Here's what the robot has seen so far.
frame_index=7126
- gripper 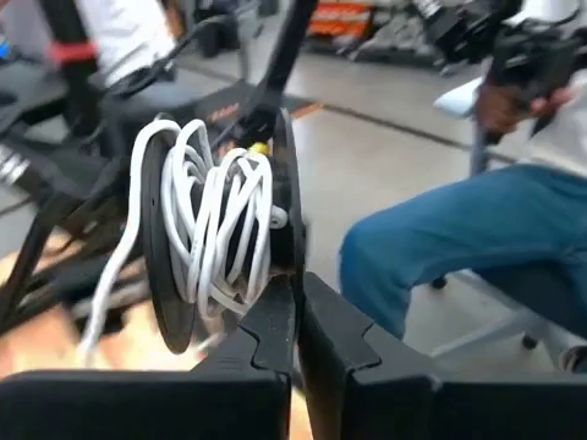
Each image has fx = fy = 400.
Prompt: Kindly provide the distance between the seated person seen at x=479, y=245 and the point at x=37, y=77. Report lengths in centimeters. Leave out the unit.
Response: 103.9

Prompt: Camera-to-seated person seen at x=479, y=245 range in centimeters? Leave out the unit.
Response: 69.7

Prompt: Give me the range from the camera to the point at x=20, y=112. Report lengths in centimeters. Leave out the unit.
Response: 78.9

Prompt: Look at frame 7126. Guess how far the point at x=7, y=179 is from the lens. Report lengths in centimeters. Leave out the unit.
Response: 30.0

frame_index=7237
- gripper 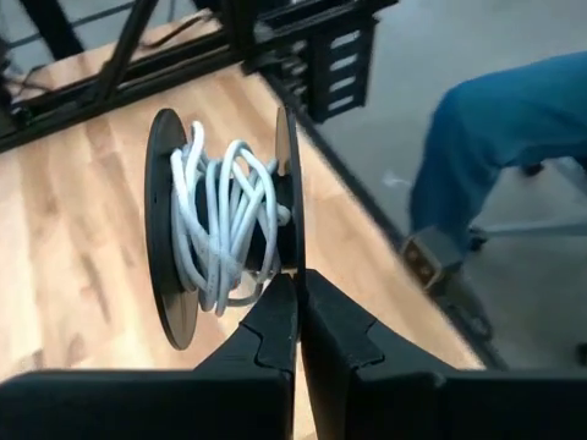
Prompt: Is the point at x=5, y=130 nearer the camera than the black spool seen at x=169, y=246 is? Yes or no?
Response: no

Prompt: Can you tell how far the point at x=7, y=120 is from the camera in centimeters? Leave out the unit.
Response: 51.2

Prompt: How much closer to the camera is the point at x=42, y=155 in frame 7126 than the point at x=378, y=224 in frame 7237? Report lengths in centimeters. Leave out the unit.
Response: 12.9

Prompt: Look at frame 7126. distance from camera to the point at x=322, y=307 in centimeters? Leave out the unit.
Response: 8.1

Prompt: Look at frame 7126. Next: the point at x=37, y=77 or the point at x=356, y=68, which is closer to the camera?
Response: point at x=37, y=77

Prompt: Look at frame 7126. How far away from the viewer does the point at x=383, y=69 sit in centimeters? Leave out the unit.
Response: 321.8

